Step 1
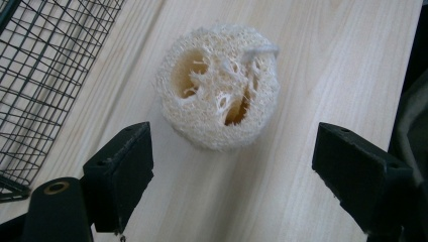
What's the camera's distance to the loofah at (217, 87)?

10.4 centimeters

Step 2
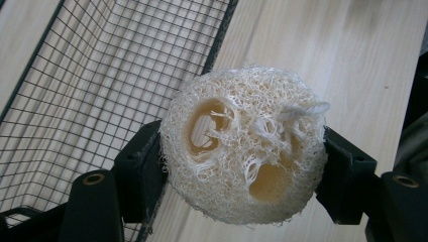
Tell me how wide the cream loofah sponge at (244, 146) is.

5.9 centimeters

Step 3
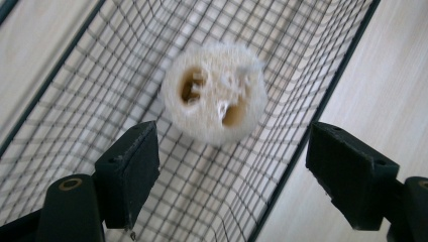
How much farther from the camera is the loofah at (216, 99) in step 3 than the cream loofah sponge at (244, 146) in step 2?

5.0 centimeters

